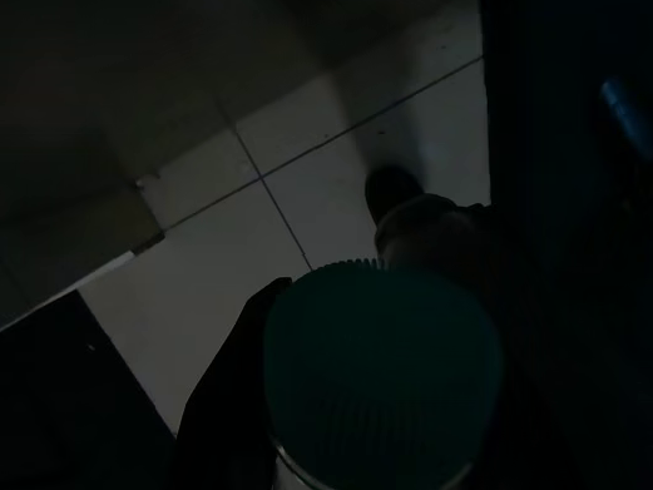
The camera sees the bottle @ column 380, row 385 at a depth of 6.7 centimetres.
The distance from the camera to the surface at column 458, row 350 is 7.0 centimetres.
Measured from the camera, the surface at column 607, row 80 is 57.3 centimetres away.
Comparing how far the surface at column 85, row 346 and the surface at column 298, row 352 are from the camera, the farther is the surface at column 85, row 346.
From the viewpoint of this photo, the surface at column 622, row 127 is 58.3 centimetres away.
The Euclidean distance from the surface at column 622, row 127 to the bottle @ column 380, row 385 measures 63.5 centimetres.
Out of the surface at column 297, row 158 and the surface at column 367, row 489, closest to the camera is the surface at column 367, row 489.
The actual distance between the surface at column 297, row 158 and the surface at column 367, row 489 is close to 57.0 centimetres.
